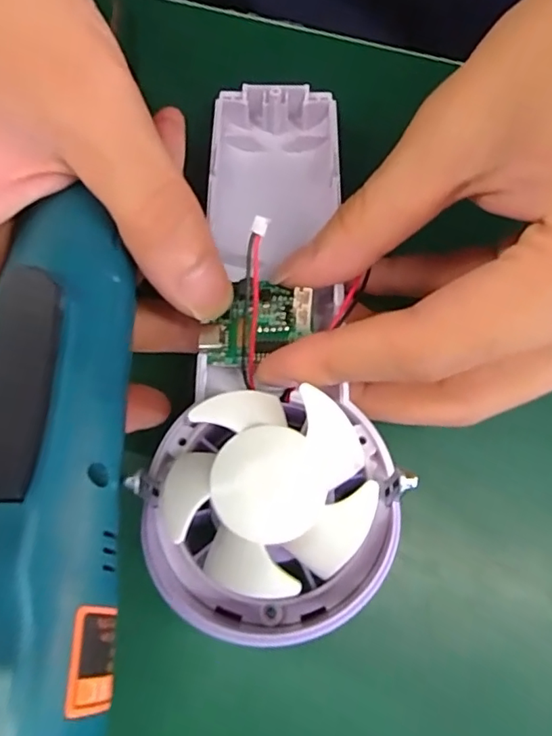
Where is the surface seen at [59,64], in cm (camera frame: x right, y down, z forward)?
(-4.8, -6.7, 11.9)

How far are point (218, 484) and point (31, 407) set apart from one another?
0.043m

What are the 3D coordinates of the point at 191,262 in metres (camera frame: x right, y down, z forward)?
(-0.022, -0.028, 0.141)

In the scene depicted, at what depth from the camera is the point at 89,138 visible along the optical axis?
0.123 metres

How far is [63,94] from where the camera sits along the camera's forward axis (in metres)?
0.120

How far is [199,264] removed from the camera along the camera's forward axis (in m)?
0.142

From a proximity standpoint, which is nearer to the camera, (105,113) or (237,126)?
(105,113)

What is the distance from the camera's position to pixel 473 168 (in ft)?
0.406

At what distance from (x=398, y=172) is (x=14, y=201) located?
95mm

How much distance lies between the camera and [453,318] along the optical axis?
0.375ft

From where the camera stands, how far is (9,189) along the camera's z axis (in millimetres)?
128

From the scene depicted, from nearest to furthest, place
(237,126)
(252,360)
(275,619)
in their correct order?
(275,619) < (252,360) < (237,126)

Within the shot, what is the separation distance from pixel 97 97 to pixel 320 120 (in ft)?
0.316

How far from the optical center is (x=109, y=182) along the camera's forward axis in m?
0.126

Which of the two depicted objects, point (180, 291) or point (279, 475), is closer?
point (279, 475)

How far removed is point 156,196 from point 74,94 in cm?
2.7

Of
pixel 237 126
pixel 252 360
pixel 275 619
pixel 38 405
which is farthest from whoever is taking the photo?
pixel 237 126

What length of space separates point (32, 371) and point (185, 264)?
0.050 meters

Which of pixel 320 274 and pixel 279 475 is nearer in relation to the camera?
pixel 279 475

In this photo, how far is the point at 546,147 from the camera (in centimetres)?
10.9

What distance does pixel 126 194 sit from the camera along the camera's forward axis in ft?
0.417

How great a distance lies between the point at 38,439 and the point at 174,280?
57 millimetres

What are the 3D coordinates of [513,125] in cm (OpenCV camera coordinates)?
(5.1, -5.2, 11.5)
